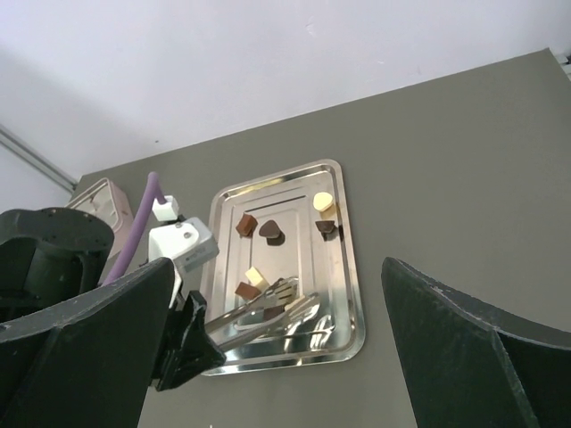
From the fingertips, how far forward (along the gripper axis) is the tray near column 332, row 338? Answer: 3.6 inches.
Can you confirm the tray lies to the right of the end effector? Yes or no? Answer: Yes.
